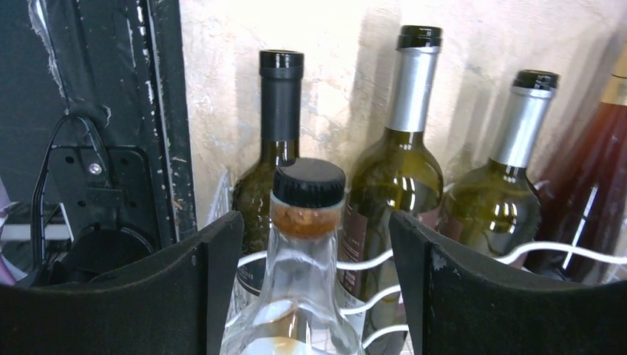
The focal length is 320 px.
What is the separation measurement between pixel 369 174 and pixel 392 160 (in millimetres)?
20

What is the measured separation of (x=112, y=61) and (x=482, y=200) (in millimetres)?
301

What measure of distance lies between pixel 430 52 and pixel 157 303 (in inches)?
8.06

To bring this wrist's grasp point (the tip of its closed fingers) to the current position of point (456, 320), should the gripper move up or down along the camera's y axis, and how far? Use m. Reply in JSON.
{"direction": "down", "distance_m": 0.018}

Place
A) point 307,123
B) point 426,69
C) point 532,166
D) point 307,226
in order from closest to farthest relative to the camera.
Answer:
point 307,226 → point 426,69 → point 307,123 → point 532,166

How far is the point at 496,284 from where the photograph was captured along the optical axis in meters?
0.064

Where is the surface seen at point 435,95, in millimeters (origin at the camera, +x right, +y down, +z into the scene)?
(99, -74, 272)

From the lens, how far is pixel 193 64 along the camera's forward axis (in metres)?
0.241

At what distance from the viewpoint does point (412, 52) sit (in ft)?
0.680

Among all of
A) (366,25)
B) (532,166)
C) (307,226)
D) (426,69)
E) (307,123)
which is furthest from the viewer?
(532,166)

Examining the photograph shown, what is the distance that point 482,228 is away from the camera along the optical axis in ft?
0.850

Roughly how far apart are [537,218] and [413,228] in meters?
0.200

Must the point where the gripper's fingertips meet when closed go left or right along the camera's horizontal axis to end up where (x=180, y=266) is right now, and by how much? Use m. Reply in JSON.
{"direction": "left", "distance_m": 0.035}

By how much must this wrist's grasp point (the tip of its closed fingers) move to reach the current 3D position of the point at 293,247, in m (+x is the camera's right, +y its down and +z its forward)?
(-0.009, 0.011, -0.020)

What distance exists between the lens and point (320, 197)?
0.117 meters

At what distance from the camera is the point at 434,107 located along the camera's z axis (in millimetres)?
277

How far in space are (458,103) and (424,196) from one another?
0.102 metres

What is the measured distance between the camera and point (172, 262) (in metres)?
0.085

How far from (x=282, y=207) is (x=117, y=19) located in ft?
0.657

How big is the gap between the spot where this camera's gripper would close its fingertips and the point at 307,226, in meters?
0.028

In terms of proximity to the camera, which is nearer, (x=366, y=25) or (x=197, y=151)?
(x=366, y=25)

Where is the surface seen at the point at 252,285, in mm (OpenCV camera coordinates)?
(-51, 79, 245)

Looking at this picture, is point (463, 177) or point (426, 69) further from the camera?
point (463, 177)

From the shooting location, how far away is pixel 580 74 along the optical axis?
0.277 metres

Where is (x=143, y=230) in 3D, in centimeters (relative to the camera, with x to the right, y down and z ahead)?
(-16.0, 4.3, 28.9)

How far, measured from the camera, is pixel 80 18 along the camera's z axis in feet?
0.704

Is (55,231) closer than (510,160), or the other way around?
(510,160)
